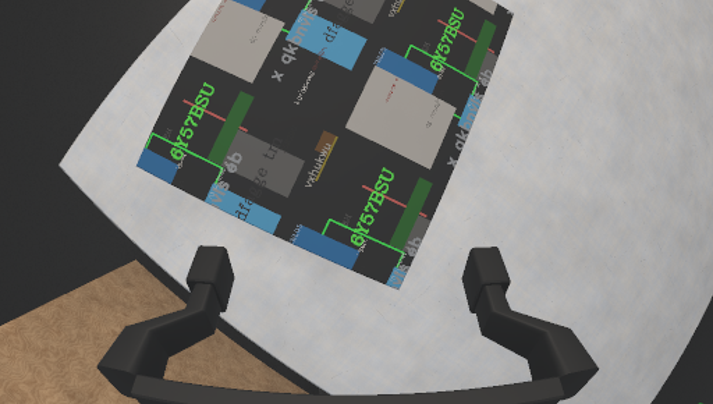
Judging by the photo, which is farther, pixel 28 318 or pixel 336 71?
pixel 28 318

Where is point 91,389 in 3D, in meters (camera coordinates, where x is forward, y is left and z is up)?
(0.445, 0.382, -0.281)

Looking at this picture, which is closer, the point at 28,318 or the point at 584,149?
the point at 584,149

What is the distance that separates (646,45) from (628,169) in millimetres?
174

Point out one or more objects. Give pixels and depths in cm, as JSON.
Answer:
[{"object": "box", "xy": [332, 95], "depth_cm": 26.8}]

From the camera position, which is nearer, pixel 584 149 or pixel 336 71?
pixel 336 71

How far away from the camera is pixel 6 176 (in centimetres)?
84.2

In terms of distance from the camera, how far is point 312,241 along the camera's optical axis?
0.272m

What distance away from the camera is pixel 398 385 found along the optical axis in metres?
0.363

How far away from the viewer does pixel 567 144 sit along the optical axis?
0.378m

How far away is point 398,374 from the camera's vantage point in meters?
0.362

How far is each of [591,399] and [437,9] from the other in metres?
0.483

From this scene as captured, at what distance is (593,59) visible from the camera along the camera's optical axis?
380 millimetres

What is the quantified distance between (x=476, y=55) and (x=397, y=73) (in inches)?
2.66

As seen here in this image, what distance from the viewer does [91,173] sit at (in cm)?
31.1

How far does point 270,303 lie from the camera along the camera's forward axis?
34.1 centimetres

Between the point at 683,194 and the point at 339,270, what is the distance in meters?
0.467

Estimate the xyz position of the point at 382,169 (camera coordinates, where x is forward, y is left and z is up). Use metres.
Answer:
(0.276, -0.018, 0.023)
